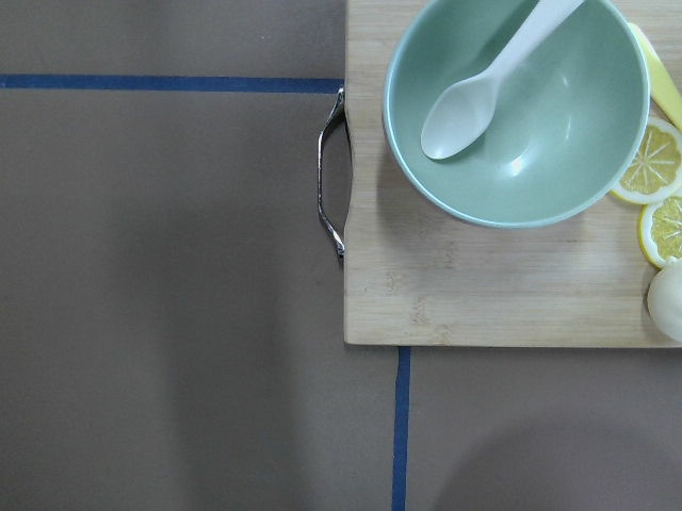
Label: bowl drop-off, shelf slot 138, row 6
Operator: Who is nearer to the camera, the point at (70, 372) or the green bowl at (517, 105)? Answer in a sentence.
Robot: The green bowl at (517, 105) is in front.
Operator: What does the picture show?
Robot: A pale green bowl with a white spoon in it sits on a wooden board beside lemon slices, on a grey surface with blue lines.
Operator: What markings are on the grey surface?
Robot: It has straight dark blue lines on it.
Operator: What's the camera depth reading for the cutting board at (480, 286)? Answer in a sentence.
Robot: It's 33.6 cm away.
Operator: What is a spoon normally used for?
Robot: Eating or stirring food
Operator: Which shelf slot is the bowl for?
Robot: Slot 138
